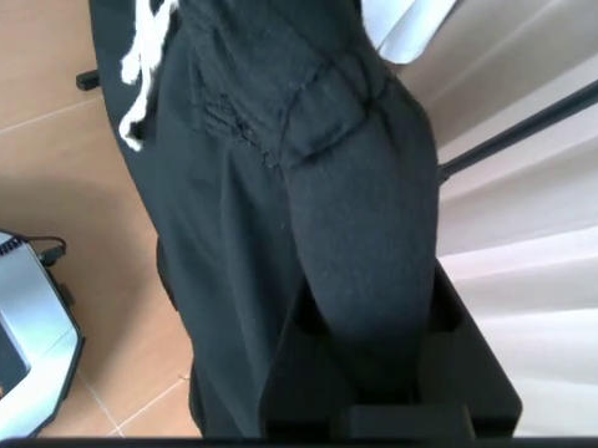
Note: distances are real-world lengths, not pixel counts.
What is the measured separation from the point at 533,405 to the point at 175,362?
37.54 inches

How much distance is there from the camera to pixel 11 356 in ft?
2.649

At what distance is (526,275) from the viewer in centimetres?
80.1

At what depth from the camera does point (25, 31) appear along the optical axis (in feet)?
3.940

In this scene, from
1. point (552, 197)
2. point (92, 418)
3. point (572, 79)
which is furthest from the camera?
point (92, 418)

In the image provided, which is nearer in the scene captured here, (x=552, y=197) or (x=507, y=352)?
(x=552, y=197)

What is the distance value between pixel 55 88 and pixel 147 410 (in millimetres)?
924

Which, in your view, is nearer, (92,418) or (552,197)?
(552,197)

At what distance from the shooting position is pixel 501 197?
0.770 m

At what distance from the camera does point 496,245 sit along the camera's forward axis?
0.769 metres

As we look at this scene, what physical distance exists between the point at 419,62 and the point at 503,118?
21.6 cm

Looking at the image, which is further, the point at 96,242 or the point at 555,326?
the point at 96,242

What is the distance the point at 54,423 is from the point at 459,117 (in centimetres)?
114.6

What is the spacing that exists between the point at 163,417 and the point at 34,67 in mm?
1030

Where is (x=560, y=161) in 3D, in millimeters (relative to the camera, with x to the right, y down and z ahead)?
(447, -108, 654)

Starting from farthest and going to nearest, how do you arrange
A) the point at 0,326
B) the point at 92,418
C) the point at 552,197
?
the point at 92,418 → the point at 0,326 → the point at 552,197

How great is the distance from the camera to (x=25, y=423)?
790 mm

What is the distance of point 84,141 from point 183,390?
75.1 cm

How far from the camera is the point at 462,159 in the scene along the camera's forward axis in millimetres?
500

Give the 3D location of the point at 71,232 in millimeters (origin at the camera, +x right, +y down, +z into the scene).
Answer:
(-603, 21, 1123)

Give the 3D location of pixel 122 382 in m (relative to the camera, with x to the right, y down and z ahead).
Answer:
(-0.453, 0.410, 1.077)

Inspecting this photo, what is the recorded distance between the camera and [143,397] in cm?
108.6

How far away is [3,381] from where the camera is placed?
0.795 metres
